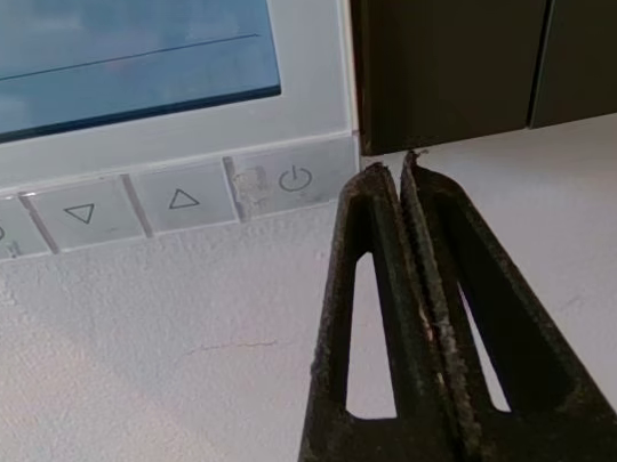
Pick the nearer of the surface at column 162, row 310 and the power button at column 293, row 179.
The power button at column 293, row 179.
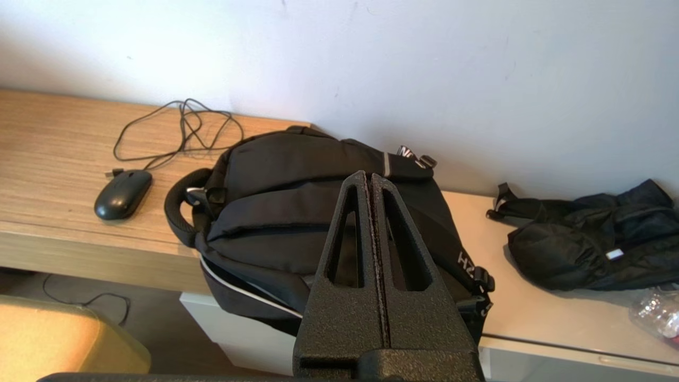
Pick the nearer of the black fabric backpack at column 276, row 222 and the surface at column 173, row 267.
The black fabric backpack at column 276, row 222.
